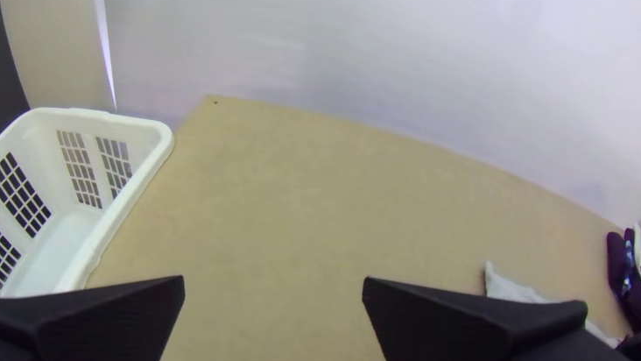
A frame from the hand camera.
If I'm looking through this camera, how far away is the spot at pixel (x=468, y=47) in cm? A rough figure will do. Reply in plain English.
49 centimetres.
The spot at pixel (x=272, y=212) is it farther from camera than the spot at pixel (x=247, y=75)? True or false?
False
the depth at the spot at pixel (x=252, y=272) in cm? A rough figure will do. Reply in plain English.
Its depth is about 28 centimetres.
